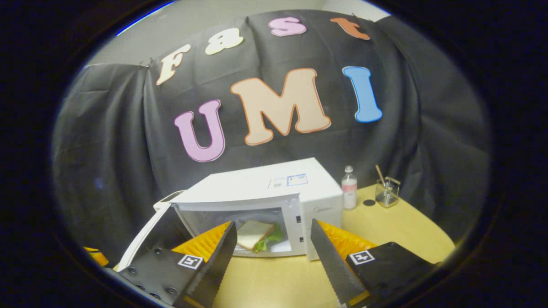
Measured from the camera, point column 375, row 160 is 55.9 centimetres away.
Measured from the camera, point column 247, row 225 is 41.1 centimetres away.
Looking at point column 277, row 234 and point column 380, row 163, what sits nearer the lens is point column 277, row 234.
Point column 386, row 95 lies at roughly 48.8 centimetres from the camera.
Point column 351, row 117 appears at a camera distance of 53.4 centimetres.
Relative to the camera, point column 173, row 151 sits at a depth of 62.4 centimetres.
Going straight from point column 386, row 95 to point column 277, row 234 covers 80.2 centimetres.
